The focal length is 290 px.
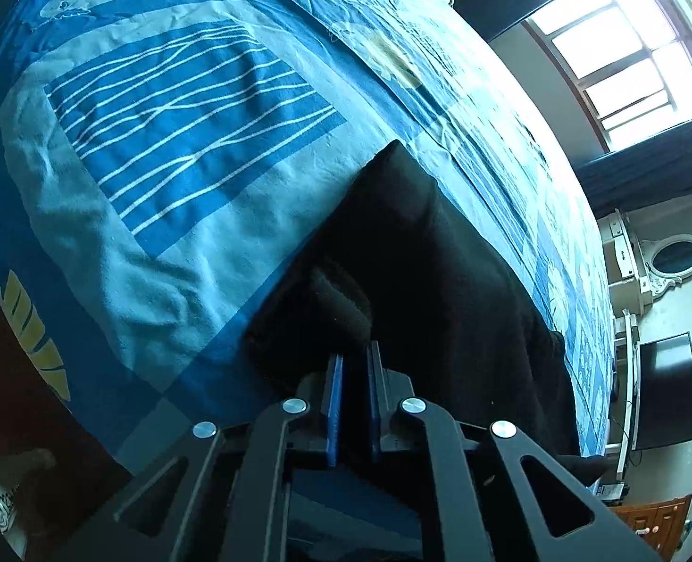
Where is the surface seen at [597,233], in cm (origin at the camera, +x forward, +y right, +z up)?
(115.0, 141.1, 26.1)

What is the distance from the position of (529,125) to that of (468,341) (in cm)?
83.8

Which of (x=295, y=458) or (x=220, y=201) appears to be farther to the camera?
(x=220, y=201)

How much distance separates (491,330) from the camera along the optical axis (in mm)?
165

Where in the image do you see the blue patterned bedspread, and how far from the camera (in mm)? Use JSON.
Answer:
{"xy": [165, 171], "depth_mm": 109}

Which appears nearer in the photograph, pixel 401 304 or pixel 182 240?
pixel 182 240

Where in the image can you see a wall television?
[668,392]

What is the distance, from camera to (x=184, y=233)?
110mm

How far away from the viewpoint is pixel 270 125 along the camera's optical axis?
14.9 cm

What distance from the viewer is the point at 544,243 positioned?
0.381 metres

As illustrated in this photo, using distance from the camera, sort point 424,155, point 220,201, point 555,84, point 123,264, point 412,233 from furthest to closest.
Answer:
1. point 555,84
2. point 424,155
3. point 412,233
4. point 220,201
5. point 123,264

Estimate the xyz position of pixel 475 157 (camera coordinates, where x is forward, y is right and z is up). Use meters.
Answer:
(0.298, 0.154, 0.148)

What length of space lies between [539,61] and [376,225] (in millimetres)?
3184

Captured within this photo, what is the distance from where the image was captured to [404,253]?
0.465 ft

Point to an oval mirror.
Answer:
(675, 258)

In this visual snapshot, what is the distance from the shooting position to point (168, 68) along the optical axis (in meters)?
0.114

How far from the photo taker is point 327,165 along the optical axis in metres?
0.164

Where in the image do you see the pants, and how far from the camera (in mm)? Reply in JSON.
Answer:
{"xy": [343, 302], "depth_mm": 118}

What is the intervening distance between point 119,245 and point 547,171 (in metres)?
0.839

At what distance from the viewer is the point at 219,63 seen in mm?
136

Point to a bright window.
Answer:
[638,52]

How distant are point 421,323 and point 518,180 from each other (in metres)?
0.382
